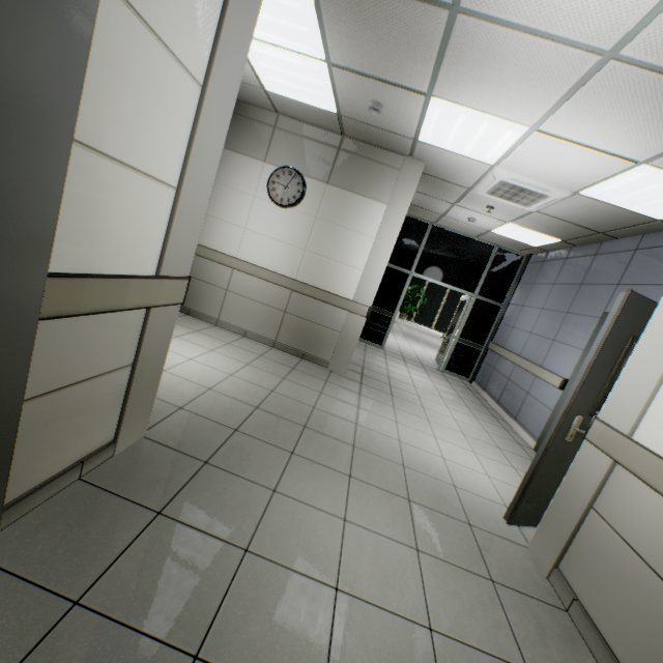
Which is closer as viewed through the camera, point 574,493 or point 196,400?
point 574,493

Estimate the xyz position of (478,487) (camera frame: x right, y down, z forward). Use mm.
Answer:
(1427, 1517, 3227)

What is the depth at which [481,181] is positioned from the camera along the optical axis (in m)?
4.50

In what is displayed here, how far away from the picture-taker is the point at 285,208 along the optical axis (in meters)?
4.97

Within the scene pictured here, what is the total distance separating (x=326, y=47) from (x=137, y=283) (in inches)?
110

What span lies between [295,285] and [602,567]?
14.2ft

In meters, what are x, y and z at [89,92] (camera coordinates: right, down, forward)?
(-0.82, -0.81, 1.12)

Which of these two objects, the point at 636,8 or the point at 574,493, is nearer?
the point at 636,8

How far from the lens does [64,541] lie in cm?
146

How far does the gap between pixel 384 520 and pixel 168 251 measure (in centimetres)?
221

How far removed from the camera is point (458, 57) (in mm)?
2504

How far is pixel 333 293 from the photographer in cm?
502

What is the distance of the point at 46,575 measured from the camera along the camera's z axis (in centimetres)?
131

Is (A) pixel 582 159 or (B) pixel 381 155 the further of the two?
(B) pixel 381 155

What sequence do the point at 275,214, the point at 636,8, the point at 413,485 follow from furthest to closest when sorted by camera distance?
the point at 275,214 > the point at 413,485 > the point at 636,8

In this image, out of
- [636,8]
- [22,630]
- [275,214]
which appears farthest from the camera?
[275,214]

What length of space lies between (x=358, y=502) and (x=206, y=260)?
4.29 m

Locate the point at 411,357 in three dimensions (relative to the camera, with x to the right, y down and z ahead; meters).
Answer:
(2.12, 0.70, 8.75)

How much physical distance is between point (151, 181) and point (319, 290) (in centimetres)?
356

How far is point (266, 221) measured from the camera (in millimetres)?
5039

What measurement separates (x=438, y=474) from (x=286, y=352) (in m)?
2.92

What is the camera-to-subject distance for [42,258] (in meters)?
1.09

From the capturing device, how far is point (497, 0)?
196cm
